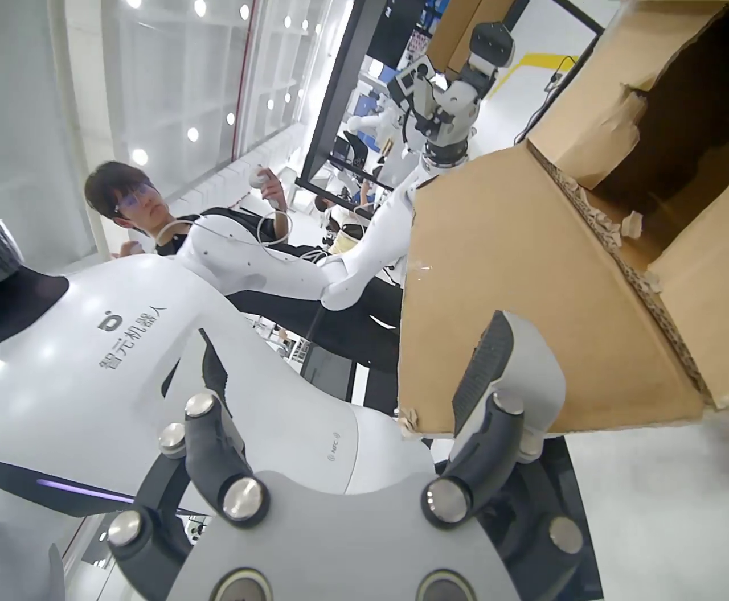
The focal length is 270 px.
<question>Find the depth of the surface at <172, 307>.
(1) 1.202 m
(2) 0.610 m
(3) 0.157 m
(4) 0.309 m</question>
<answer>4</answer>
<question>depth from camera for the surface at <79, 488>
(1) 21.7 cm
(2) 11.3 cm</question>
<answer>1</answer>
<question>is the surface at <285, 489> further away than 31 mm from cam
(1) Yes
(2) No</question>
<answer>1</answer>
